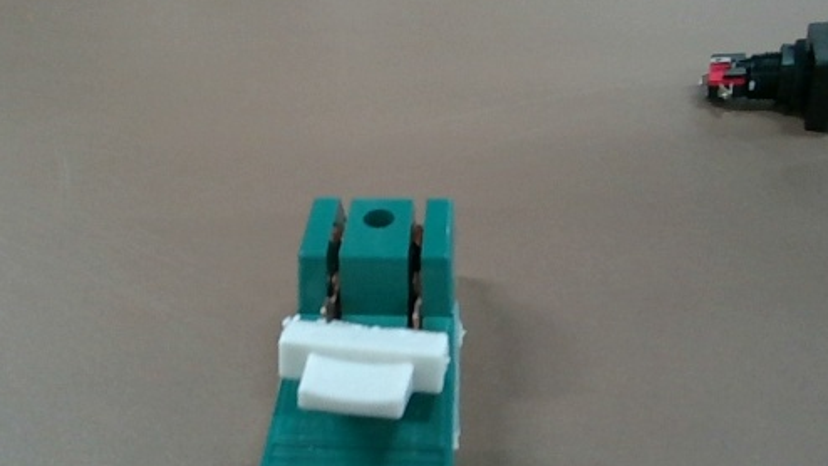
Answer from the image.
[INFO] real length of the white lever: 3.7 centimetres.
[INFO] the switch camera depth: 14.4 centimetres.
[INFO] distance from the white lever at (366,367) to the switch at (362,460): 2.1 centimetres.
